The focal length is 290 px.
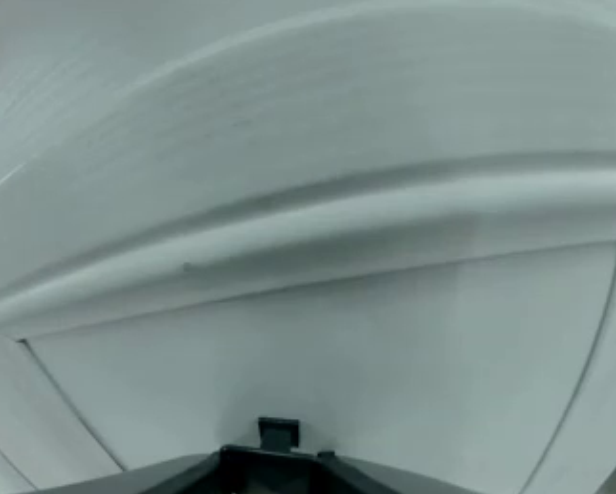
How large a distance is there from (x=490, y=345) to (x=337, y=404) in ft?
0.204

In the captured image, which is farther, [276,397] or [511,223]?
[276,397]

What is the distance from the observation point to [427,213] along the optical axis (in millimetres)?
78

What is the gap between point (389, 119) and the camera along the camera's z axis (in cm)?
7.3

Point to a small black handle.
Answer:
(276,433)

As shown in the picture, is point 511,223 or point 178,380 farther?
point 178,380

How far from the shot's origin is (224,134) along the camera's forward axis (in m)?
0.076

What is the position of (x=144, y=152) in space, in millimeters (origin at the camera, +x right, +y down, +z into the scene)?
(-47, -30, 78)

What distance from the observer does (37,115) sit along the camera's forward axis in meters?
0.074

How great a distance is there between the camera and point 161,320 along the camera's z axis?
0.095 metres

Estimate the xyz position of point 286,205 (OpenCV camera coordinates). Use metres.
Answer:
(-0.006, -0.012, 0.081)

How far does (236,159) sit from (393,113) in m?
0.043

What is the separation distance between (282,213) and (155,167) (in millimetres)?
40

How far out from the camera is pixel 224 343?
0.315 ft

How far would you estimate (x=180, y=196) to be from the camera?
0.082 meters

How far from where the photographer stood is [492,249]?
0.265 feet

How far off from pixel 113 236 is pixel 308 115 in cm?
7.4

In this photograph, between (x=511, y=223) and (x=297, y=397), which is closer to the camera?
(x=511, y=223)
